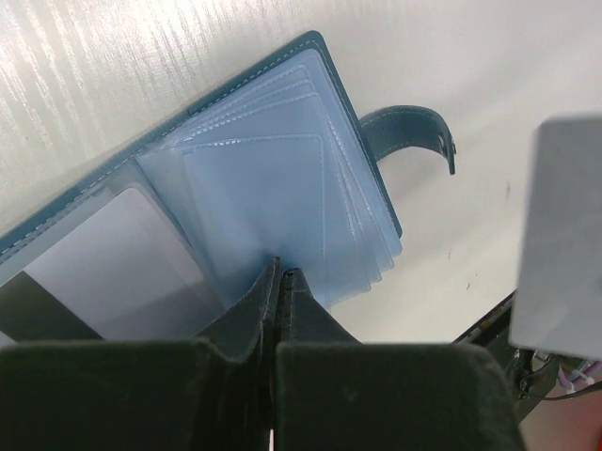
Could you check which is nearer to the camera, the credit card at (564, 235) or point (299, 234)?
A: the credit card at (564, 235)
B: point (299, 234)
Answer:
A
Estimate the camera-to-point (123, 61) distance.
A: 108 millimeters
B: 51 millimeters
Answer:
A
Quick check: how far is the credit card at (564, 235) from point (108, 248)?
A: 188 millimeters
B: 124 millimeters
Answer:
B
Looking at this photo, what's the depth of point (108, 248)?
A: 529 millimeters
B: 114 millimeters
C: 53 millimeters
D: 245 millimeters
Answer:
B
